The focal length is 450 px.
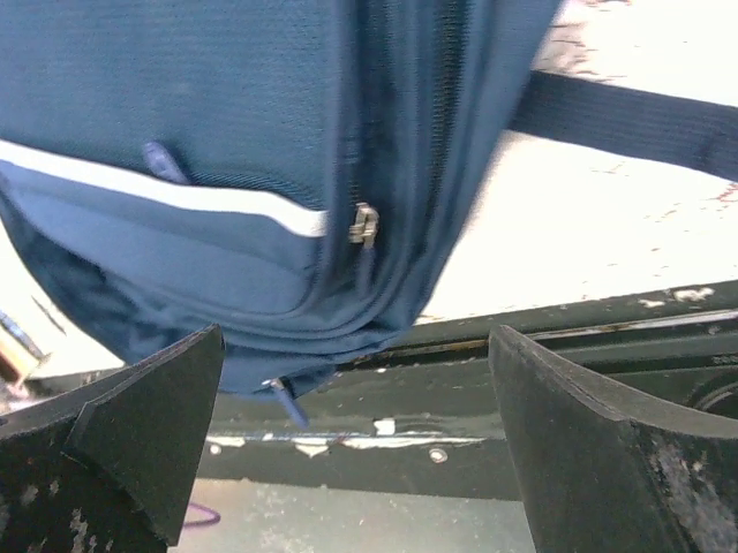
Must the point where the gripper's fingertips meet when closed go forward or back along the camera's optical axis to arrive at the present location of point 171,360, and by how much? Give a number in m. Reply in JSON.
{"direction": "back", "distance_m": 0.034}

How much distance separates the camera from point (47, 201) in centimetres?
22.0

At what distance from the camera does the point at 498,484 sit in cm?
30.6

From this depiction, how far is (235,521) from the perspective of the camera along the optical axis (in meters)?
0.522

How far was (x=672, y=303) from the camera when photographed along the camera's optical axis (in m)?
0.203

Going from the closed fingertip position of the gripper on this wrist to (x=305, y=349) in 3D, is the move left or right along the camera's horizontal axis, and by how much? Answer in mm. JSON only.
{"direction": "left", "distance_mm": 26}

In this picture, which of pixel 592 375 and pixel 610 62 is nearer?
pixel 592 375

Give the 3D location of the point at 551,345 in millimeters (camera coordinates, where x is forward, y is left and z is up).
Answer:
(240, -96, -35)

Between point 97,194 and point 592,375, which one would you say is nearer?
point 592,375

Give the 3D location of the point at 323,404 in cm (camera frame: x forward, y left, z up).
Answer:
(34.1, 3.7, -9.5)

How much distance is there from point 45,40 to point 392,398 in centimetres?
26.0

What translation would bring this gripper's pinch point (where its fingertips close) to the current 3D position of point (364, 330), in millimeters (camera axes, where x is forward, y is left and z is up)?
(51, -2, -3)

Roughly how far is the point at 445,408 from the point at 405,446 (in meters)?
0.055

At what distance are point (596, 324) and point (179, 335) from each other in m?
0.236

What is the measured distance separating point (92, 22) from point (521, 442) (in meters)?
0.201

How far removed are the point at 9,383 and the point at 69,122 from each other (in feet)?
1.301

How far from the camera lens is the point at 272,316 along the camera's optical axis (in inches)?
7.53

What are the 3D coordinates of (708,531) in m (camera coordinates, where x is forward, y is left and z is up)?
(0.056, -0.042, -0.031)

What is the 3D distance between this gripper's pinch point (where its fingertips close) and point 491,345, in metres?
0.046

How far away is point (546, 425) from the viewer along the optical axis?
0.101 meters

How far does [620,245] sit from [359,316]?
0.118 metres

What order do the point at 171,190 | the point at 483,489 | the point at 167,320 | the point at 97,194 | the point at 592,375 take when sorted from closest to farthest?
the point at 592,375 → the point at 171,190 → the point at 97,194 → the point at 167,320 → the point at 483,489

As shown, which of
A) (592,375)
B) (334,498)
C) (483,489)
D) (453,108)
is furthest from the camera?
(334,498)

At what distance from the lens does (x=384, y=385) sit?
30.5cm

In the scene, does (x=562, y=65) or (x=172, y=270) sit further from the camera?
(x=172, y=270)

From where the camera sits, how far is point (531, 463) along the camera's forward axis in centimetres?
11.2

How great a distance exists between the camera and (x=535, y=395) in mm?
108
